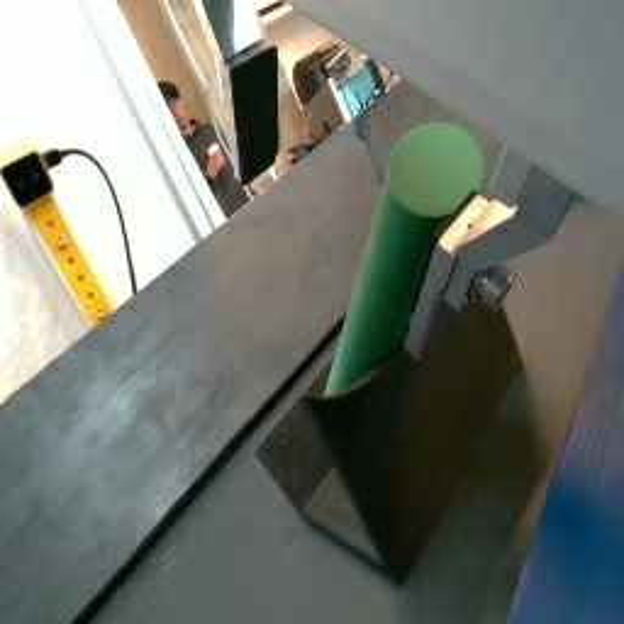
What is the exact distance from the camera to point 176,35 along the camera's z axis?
2.89m

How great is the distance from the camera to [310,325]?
1.396 ft

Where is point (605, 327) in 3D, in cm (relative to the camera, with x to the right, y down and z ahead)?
(9.2, 0.3, 11.6)

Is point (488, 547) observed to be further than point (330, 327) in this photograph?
No

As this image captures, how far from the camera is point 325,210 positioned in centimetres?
52.4

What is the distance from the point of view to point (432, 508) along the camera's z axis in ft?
0.56

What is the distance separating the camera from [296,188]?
54.8cm

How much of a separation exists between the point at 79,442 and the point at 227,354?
0.15m

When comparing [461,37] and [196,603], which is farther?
[196,603]

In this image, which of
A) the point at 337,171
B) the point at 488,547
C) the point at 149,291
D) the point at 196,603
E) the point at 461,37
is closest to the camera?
the point at 461,37

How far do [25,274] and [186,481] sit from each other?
325mm

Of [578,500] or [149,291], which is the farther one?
[149,291]

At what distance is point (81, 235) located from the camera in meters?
0.51

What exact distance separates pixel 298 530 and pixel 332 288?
0.26 m

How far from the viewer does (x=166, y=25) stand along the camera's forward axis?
2.92m

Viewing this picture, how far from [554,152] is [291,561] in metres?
0.20

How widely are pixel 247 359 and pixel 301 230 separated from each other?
167 mm

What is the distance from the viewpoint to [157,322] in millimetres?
430

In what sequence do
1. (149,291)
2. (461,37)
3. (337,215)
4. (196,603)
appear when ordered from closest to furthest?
(461,37)
(196,603)
(149,291)
(337,215)

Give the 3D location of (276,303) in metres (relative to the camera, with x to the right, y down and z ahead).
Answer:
(-0.032, -0.010, 0.442)

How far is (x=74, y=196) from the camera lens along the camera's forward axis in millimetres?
512

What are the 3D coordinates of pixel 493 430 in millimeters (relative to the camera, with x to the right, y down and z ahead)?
(94, 43, 189)

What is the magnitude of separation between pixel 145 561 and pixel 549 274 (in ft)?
1.14
